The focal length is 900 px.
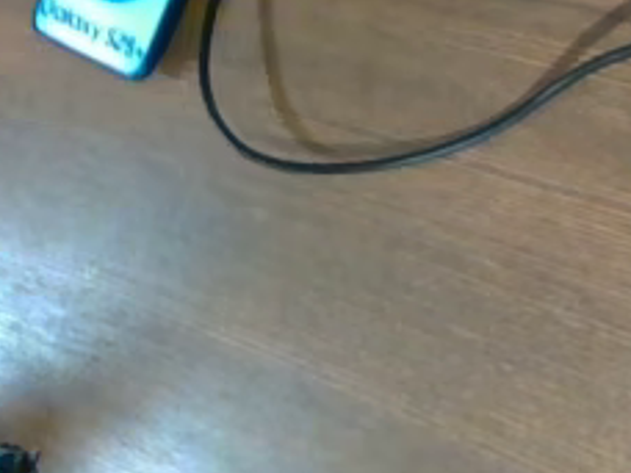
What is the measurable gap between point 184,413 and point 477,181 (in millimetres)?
168

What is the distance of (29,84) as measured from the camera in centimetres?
46.7

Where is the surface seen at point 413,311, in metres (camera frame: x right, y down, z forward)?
(0.040, 0.030, 0.361)

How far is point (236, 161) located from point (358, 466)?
14.0 centimetres

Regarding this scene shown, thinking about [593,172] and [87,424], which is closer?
[593,172]

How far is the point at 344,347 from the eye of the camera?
37.6 centimetres

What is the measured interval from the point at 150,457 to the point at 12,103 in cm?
18.7

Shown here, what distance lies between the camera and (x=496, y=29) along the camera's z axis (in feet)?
1.134

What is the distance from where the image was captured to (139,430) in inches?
16.81

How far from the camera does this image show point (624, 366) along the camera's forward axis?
31.8 centimetres

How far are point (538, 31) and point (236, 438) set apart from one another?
213 millimetres

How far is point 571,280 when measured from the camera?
1.079 feet

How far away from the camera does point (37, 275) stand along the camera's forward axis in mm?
460

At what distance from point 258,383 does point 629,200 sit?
0.175 m

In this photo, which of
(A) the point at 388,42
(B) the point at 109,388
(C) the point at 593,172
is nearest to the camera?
(C) the point at 593,172

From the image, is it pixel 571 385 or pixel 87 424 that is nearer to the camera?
pixel 571 385

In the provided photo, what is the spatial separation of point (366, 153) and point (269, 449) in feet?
0.429

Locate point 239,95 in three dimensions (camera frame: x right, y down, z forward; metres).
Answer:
(-0.032, -0.063, 0.406)

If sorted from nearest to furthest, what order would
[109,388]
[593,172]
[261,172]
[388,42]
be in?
[593,172], [388,42], [261,172], [109,388]

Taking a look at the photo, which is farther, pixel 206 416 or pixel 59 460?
pixel 59 460

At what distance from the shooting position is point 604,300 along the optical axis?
1.057 ft

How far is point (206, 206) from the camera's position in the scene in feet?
1.353

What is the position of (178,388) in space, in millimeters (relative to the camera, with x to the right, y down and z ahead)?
(-57, 66, 417)
